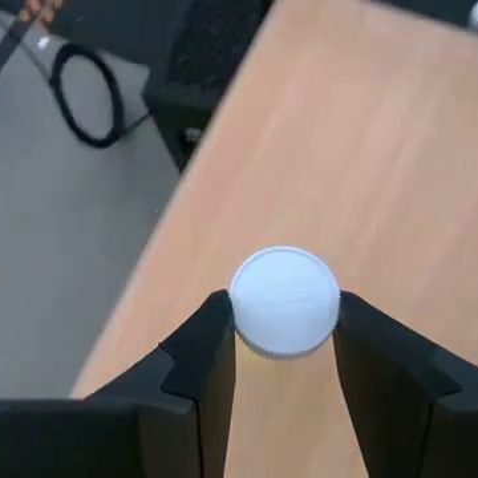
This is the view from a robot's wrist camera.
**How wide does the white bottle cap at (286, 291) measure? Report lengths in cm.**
2.4

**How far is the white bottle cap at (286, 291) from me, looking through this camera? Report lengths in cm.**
10.0

